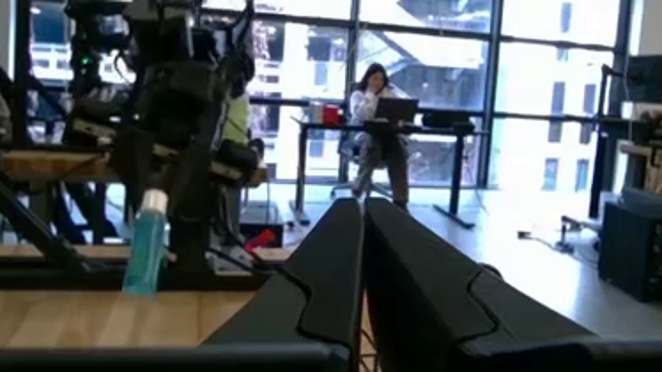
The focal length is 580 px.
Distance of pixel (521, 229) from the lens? 4.21 m
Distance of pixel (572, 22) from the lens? 5.00 m
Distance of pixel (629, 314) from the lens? 2.94 m
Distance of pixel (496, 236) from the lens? 4.17 m
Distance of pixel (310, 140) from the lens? 4.58 m
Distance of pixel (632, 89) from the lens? 3.84 m
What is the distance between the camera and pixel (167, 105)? 0.55 m
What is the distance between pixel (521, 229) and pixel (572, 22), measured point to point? 2.07 m
